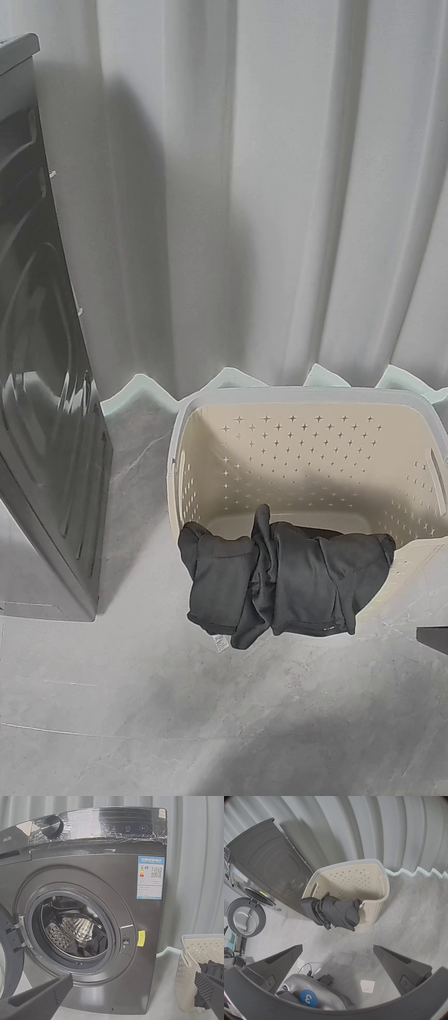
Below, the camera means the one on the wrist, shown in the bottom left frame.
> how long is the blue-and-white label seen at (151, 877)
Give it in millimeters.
Somewhere around 110 millimeters.
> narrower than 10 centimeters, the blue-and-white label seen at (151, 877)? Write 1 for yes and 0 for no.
1
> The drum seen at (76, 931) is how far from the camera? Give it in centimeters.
Maybe 71.0 centimeters.
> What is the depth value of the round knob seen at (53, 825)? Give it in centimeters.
It's about 26.2 centimeters away.
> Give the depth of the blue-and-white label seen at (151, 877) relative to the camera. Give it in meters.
I'd estimate 0.321 meters.
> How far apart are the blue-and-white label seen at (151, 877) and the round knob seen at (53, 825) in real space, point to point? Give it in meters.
I'd say 0.289 meters.
